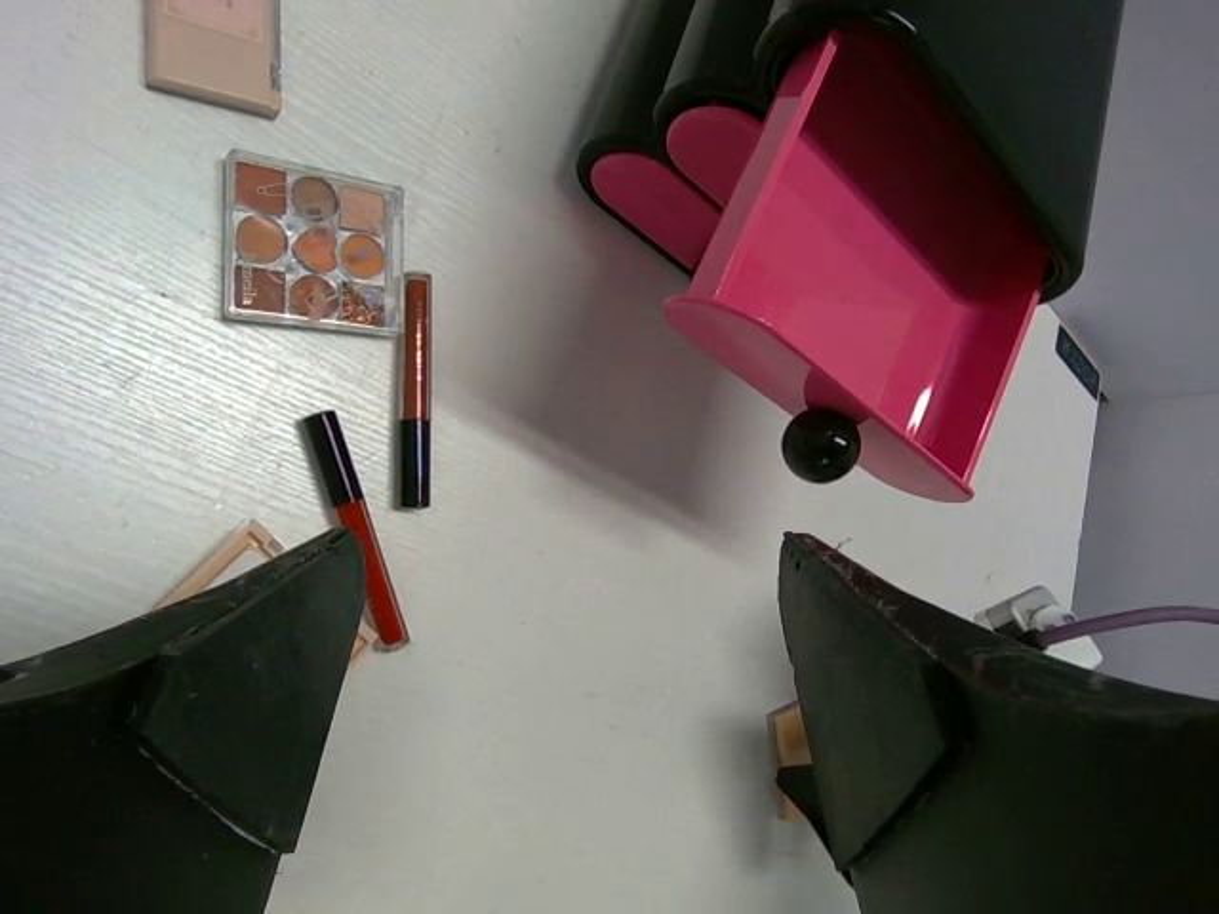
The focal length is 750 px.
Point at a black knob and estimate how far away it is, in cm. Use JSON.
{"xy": [819, 446], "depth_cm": 28.7}
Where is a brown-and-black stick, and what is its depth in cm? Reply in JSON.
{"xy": [414, 387], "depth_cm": 32.5}
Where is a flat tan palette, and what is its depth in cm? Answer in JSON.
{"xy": [214, 48], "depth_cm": 28.2}
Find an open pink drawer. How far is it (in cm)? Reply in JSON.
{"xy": [858, 305], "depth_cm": 32.8}
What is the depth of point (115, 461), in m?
0.265
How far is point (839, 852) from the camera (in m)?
0.112
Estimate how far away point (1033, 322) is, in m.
0.707
